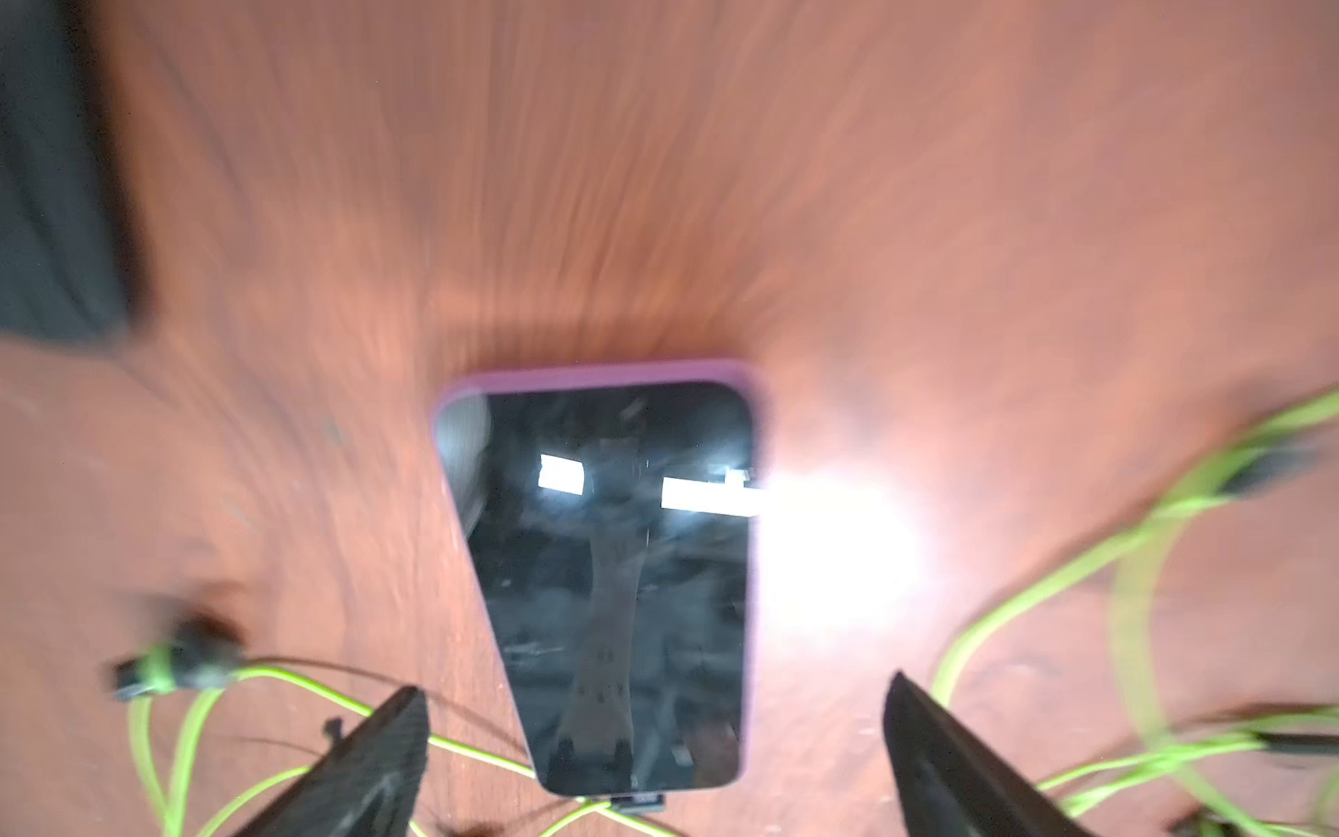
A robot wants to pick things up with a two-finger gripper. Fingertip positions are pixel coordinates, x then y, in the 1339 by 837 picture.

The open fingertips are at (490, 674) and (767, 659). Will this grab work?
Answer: Yes

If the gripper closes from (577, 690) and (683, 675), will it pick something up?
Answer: No

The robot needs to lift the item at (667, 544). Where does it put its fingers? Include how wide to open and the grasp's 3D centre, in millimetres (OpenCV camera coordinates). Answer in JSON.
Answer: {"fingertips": [[483, 655], [775, 608]], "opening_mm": 90, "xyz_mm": [-10, 57, 141]}

